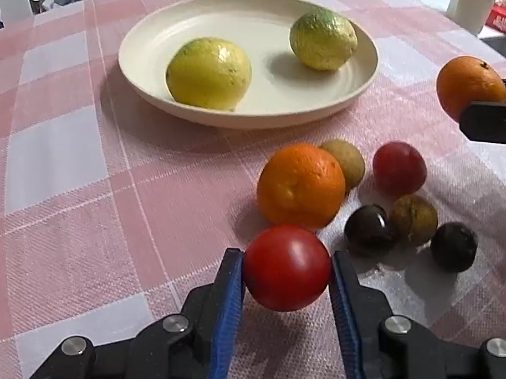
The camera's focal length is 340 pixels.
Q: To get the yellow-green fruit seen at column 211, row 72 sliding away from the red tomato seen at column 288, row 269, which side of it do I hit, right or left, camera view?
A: Right.
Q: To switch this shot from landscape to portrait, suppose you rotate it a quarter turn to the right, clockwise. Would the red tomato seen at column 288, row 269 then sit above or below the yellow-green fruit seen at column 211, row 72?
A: Below.
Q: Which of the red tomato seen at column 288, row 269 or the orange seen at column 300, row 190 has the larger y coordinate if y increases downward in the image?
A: The red tomato.
